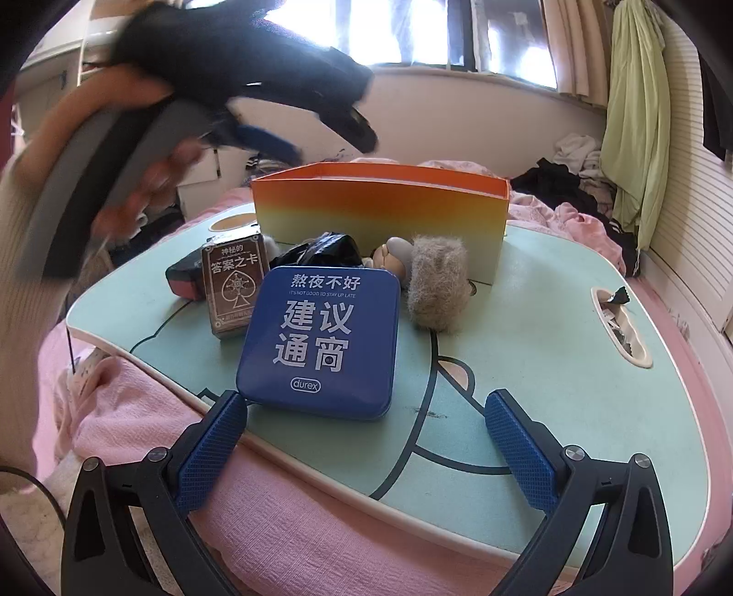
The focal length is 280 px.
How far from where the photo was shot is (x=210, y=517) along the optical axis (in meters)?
0.076

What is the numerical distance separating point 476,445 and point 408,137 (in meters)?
1.423

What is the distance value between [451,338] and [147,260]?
0.350m

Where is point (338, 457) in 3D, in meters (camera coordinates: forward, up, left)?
(0.107, -0.060, 0.011)

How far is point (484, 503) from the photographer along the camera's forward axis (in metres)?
0.086

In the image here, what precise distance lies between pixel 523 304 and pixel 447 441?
0.439ft

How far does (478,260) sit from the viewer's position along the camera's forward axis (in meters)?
0.207

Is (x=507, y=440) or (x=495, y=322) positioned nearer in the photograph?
(x=507, y=440)

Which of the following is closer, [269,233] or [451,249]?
[451,249]

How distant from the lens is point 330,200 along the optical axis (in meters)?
0.223

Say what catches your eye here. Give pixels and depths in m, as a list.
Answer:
- furry doll (435,284): 0.150 m
- mint lap table (527,349): 0.156 m
- pink bed (298,527): 0.079 m
- dark charger (183,280): 0.181 m
- blue tin (321,339): 0.112 m
- black bag (321,250): 0.154 m

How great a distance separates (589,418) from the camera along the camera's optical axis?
109 mm

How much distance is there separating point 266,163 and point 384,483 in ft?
5.089

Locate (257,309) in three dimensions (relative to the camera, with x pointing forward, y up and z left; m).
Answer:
(0.122, 0.002, 0.048)

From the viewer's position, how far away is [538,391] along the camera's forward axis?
12.9cm

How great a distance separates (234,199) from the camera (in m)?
1.121

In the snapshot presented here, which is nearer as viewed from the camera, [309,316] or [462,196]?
[309,316]

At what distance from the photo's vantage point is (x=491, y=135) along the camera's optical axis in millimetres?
1044
